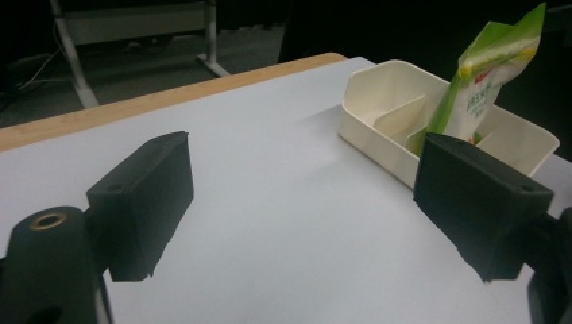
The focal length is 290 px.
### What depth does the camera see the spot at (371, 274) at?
27.5 centimeters

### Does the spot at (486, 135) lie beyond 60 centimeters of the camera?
nope

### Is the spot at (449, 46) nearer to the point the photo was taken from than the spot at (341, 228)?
nope

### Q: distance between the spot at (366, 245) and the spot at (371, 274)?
3.2 centimeters

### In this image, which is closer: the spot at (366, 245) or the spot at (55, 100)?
the spot at (366, 245)

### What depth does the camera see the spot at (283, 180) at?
35.2 centimeters

